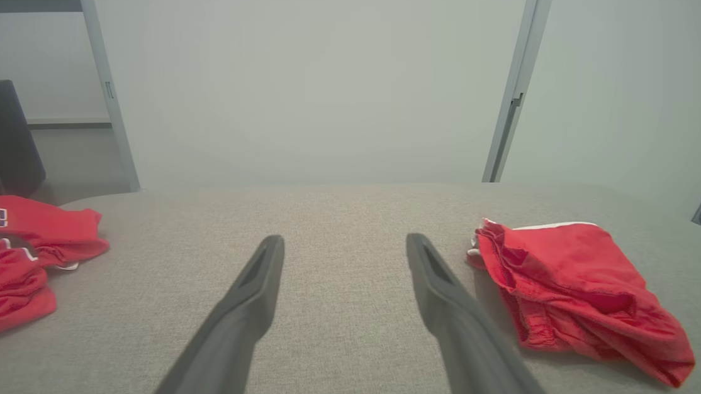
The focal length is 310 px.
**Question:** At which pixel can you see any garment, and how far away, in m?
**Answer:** (576, 295), 0.22 m

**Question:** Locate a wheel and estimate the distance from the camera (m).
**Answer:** no wheel in view

